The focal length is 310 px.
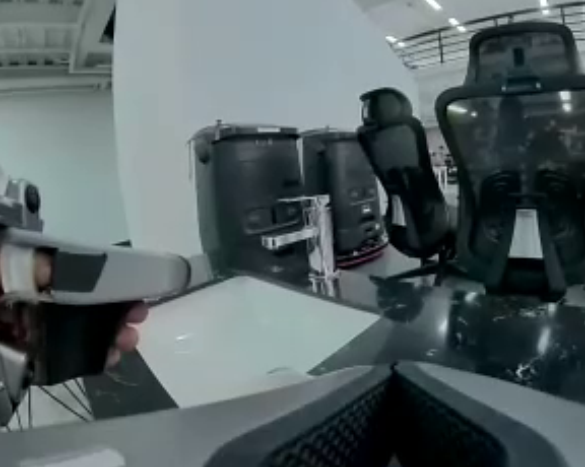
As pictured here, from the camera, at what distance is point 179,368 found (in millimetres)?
411

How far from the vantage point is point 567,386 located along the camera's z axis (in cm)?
19.9

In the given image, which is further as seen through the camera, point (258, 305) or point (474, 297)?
point (258, 305)

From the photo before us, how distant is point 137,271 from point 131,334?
0.188ft

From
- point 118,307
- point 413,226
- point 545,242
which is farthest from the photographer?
point 413,226

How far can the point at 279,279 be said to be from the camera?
719 mm

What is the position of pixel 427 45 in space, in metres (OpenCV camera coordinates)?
(2.593, -4.012, 5.356)

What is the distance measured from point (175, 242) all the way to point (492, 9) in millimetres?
6635

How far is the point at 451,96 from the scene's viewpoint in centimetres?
72.6

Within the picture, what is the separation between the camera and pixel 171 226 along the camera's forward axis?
57.63 inches

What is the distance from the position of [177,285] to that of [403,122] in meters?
1.188

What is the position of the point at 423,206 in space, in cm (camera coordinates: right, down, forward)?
(60.0, -12.8, 133.4)

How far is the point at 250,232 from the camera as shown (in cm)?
168.3

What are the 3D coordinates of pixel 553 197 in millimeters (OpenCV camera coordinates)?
(737, -100, 664)

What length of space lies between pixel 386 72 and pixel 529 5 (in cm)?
389.2

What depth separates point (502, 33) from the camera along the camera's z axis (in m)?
0.554

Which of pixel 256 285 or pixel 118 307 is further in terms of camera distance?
pixel 256 285

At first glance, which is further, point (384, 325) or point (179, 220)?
point (179, 220)

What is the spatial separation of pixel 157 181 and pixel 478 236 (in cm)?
135.0

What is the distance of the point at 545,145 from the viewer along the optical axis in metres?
0.612

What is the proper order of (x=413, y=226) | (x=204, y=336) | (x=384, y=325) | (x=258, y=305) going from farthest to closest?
(x=413, y=226), (x=258, y=305), (x=204, y=336), (x=384, y=325)

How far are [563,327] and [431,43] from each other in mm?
6912

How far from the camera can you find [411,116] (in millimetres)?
1121
